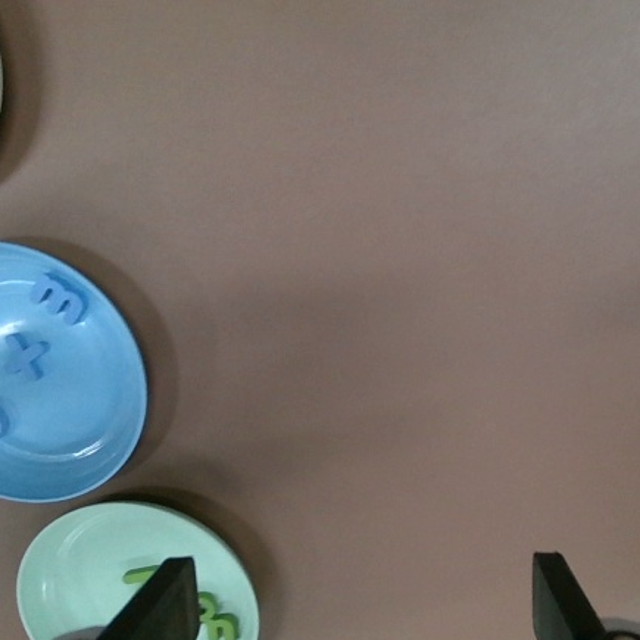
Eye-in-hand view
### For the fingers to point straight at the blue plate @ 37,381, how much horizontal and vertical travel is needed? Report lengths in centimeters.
left by 26.6 / up by 0.9

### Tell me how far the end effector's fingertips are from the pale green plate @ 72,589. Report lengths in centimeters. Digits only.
43.3

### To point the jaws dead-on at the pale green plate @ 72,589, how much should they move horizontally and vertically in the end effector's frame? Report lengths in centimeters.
left by 26.6 / down by 17.2

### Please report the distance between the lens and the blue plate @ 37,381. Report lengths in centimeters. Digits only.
42.9

